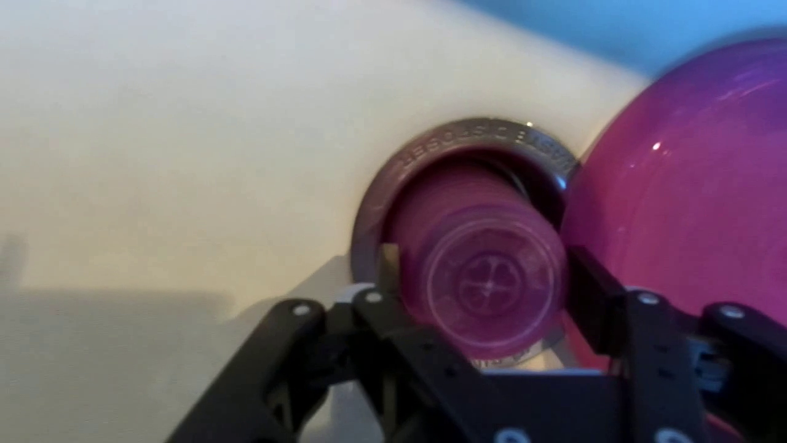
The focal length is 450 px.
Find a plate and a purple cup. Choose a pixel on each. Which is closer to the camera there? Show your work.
Plate: at (695, 185), depth ≈ 19.1 cm
Purple cup: at (492, 307), depth ≈ 15.2 cm
Depths: 15.2 < 19.1
Answer: purple cup
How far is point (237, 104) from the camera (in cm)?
16.8
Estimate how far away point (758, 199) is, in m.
0.194
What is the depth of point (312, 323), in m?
0.110
